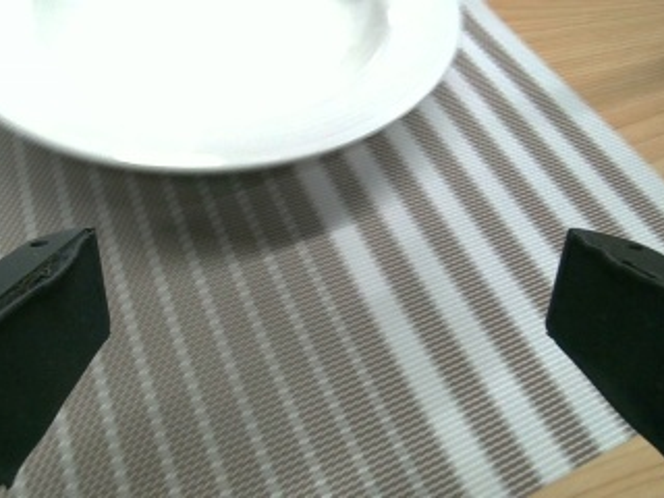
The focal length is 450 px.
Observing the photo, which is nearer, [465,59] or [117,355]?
[117,355]

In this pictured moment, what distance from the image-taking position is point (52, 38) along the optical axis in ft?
0.583

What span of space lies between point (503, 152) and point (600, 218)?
0.047 m

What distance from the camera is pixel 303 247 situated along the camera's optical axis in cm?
16.6

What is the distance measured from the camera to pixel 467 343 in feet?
0.509

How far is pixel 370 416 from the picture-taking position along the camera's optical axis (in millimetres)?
138

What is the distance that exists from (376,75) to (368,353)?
0.357 feet

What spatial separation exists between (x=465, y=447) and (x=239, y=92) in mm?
160

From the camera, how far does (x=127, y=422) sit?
0.127 meters

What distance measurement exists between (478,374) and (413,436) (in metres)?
0.030

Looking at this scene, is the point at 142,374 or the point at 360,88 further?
the point at 360,88

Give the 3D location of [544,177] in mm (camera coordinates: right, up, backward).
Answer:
(91, 31, -199)

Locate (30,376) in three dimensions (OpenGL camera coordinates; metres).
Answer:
(-0.044, -0.019, -0.061)

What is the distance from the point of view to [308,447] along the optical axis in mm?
131

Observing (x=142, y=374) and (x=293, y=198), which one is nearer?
(x=142, y=374)

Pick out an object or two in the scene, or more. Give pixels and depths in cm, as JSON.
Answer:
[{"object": "white plate", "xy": [202, 71], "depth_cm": 19.5}]

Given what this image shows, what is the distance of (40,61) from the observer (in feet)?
0.534

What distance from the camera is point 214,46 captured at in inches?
8.03
